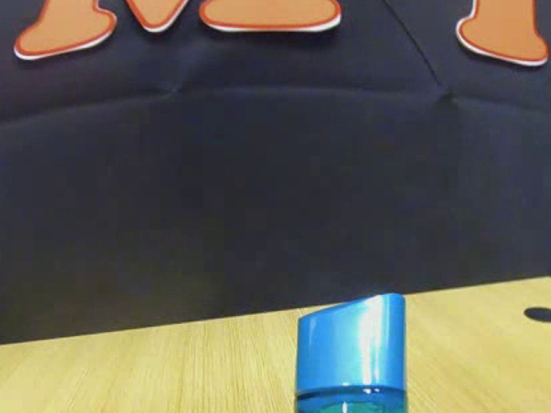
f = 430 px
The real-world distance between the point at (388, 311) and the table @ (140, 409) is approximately 32.9 centimetres.
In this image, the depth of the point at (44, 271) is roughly 49.6 centimetres.
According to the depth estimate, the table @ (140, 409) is 34.5 centimetres from the camera.
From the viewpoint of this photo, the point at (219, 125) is 48.9 centimetres away.
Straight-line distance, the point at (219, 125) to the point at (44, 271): 30.1 centimetres.
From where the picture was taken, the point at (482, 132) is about 54.1 centimetres away.
